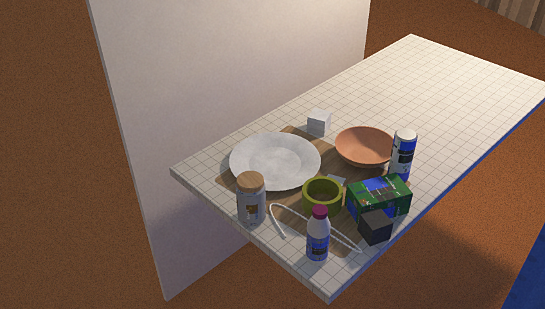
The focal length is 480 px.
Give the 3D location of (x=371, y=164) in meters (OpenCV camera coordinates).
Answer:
(0.241, 0.024, 1.173)

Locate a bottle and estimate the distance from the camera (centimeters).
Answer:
(318, 236), 93.5 centimeters

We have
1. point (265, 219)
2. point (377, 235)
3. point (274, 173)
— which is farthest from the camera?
point (274, 173)

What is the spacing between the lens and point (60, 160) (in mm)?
2533

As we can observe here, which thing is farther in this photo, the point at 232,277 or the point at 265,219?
the point at 232,277

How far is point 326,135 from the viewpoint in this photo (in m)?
1.338

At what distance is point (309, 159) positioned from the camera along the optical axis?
1238 millimetres

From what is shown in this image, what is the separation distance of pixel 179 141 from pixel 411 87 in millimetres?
757

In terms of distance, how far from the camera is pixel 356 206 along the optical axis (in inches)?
41.76

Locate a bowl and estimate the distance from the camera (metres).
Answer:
(364,146), 1.289 metres

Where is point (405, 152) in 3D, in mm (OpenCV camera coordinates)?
(309, -5, 1117)

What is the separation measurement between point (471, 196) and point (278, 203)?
150.1 cm

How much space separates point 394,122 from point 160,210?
0.807m

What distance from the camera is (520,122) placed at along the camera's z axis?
1.406 metres

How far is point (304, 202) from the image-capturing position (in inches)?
42.99

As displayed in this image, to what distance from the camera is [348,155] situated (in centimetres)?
126.0

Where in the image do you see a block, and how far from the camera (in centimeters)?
(319, 121), 131.0 centimeters

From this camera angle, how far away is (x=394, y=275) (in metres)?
1.947

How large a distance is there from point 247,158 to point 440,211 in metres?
1.306

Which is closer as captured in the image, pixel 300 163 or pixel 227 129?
pixel 300 163
